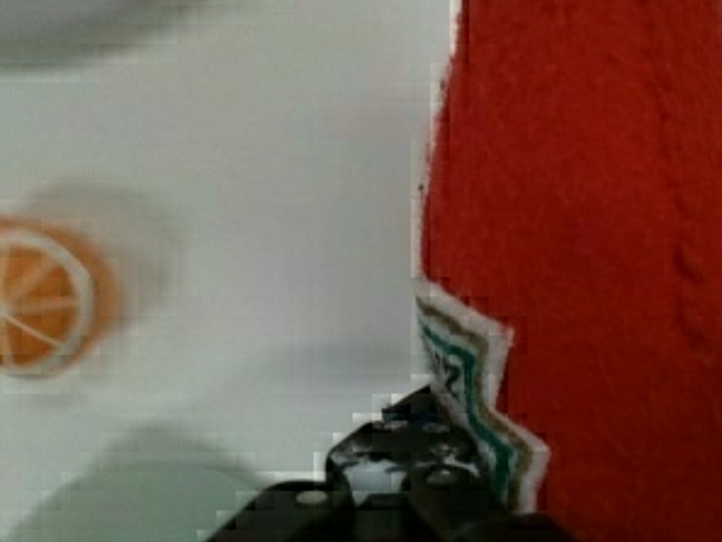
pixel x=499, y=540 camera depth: 8.4 centimetres
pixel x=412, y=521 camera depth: 10.5 centimetres
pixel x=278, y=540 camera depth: 9.5 centimetres
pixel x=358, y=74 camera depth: 26.7 centimetres
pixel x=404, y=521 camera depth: 10.7 centimetres
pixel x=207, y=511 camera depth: 25.6 centimetres
